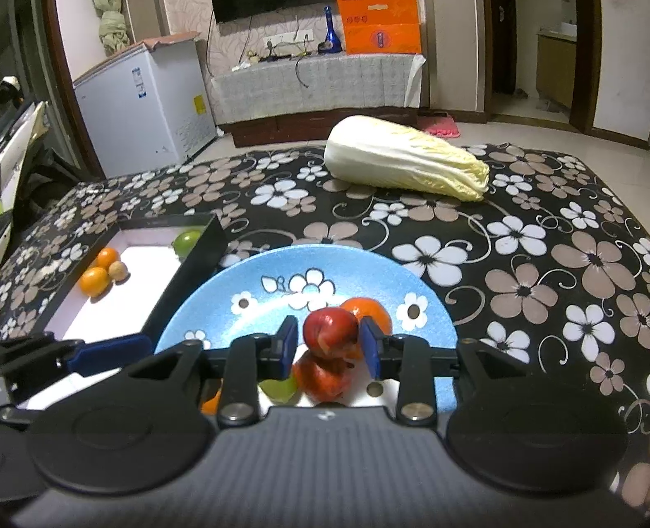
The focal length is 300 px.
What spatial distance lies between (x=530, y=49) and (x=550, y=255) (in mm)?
3416

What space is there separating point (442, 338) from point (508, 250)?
0.151m

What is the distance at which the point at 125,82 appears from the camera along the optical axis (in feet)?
4.400

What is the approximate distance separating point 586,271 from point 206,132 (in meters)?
2.285

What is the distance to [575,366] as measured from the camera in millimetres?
166

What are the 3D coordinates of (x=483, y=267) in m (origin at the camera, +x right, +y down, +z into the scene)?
(0.146, 0.005, 0.258)

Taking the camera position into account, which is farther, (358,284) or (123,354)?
(358,284)

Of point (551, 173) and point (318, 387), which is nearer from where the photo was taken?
point (318, 387)

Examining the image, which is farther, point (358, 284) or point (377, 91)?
point (377, 91)

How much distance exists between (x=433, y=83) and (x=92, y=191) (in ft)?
6.473

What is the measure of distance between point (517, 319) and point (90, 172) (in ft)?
8.604

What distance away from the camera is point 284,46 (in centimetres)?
167.2

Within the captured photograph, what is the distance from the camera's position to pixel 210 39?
166.2cm

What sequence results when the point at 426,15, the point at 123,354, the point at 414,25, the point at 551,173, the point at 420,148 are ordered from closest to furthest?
the point at 123,354 → the point at 420,148 → the point at 551,173 → the point at 414,25 → the point at 426,15

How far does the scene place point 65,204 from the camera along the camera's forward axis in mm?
563

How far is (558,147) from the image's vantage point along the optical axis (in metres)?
1.483

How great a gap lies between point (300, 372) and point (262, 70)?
1.752 m

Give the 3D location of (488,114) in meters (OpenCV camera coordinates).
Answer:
(1.154, -1.036, 1.753)

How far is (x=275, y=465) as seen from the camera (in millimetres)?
44

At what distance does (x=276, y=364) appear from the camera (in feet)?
0.306

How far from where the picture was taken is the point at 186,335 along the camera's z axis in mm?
217

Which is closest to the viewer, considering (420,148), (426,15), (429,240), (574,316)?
(574,316)

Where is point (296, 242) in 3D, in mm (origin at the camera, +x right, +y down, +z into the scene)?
(-30, -23, 322)
